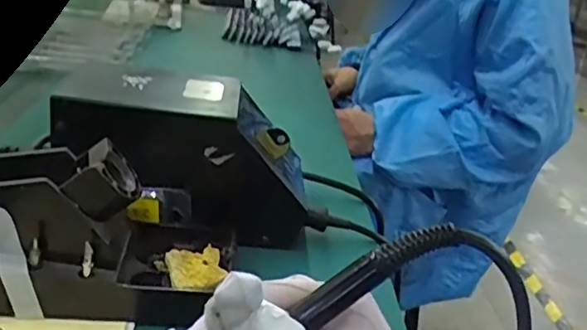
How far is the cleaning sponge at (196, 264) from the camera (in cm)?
39.6
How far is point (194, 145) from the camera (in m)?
0.43
